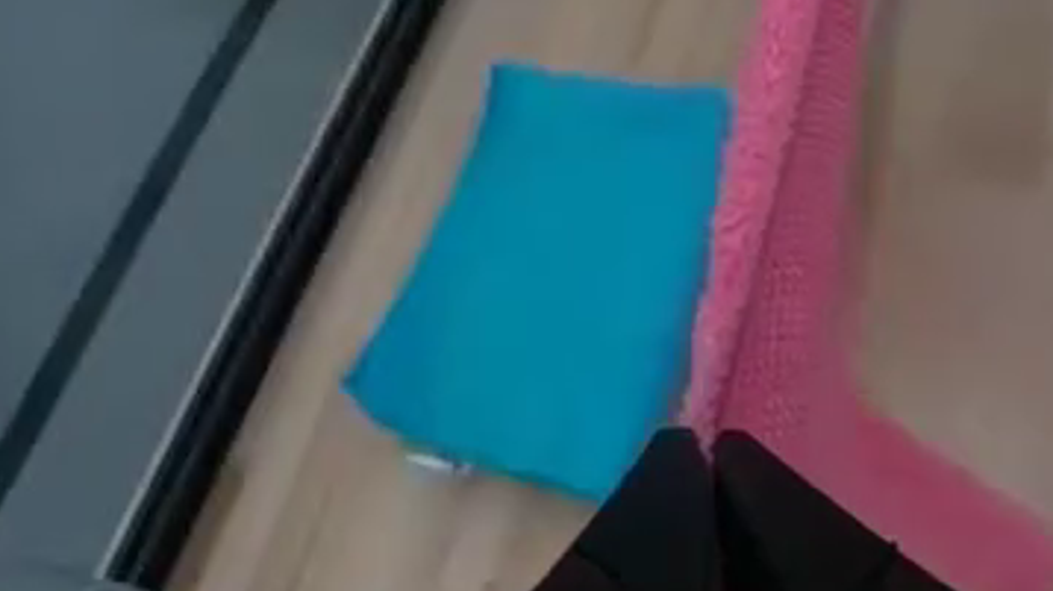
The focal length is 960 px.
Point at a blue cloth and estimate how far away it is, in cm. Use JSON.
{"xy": [519, 371], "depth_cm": 41.1}
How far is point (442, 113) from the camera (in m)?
0.48
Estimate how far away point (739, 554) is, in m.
0.08
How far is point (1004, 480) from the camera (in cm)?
35.7
